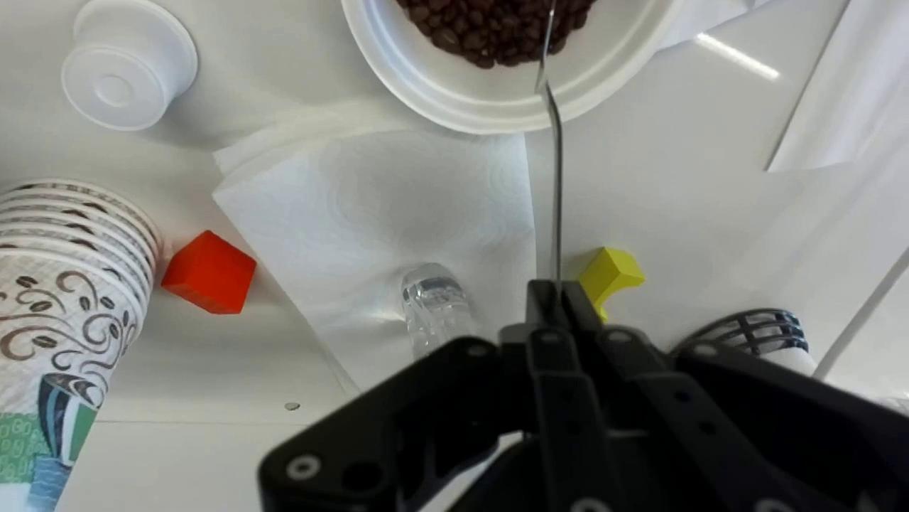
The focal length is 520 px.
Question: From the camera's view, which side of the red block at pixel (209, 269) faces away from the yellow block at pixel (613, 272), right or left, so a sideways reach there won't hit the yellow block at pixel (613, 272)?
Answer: Left

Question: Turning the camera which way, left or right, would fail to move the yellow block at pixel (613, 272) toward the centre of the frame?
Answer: Left

